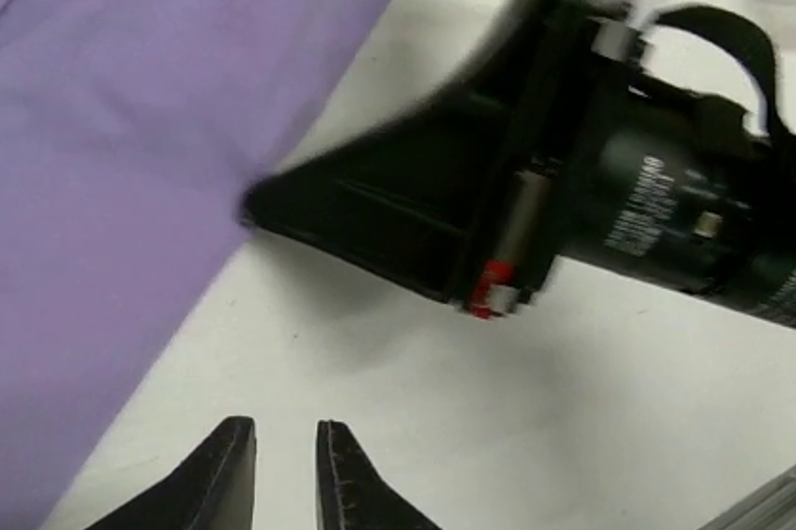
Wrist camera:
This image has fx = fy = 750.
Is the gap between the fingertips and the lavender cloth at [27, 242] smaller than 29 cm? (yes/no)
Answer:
yes
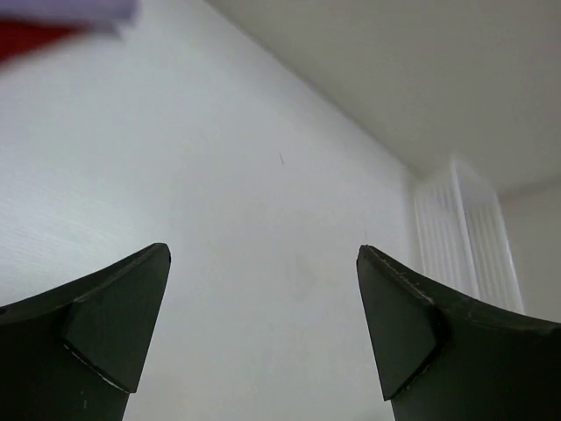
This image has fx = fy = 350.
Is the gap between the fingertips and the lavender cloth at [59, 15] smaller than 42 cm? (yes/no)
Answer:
yes
